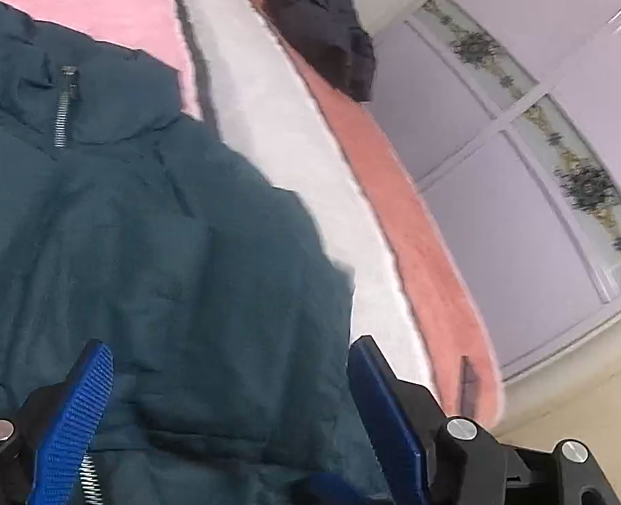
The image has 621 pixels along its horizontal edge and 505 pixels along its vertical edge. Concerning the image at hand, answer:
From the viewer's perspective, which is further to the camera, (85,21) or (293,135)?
(293,135)

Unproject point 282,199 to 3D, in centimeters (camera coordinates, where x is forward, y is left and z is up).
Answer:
(33.8, 2.2, 4.3)

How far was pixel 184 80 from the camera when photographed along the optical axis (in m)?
0.426

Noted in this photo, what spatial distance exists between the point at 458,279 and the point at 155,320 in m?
0.774

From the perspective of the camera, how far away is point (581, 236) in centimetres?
121.8

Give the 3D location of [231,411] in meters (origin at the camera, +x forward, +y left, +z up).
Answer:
(0.203, 0.038, -0.081)

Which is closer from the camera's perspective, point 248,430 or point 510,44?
point 248,430

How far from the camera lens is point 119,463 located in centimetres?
16.2

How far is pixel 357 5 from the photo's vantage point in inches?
66.14

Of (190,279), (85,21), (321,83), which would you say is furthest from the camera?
(321,83)

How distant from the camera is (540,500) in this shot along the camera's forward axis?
67mm

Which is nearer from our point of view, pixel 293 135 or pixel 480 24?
pixel 293 135

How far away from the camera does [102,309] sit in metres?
0.171

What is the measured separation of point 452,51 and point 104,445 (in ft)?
6.047

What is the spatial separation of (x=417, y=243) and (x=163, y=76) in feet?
1.824

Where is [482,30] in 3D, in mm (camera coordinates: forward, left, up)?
(1499, -761, 899)

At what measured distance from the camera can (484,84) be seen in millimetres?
1486

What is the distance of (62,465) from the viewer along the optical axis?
6.6 centimetres

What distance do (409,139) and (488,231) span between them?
0.515 meters

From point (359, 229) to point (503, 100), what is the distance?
1.233 meters

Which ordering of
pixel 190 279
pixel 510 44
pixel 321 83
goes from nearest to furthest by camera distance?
1. pixel 190 279
2. pixel 321 83
3. pixel 510 44

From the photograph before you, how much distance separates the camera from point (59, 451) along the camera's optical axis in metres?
0.065

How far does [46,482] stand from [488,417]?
0.765m
